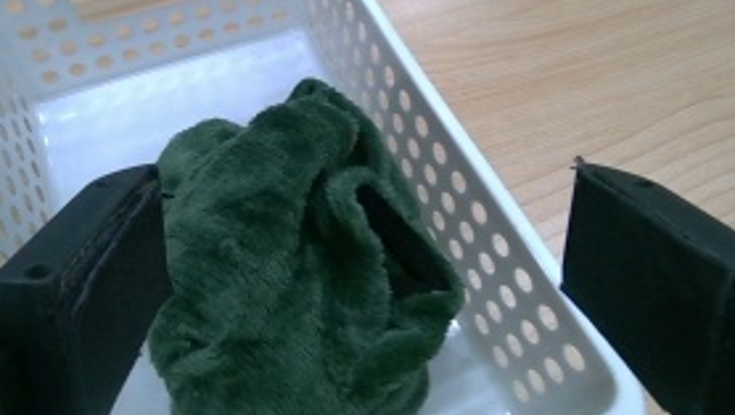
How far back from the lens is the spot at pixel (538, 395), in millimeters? Estimated at 217mm.
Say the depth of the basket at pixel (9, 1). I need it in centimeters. About 23.5cm from the camera.
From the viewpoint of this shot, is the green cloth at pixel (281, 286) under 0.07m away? No.
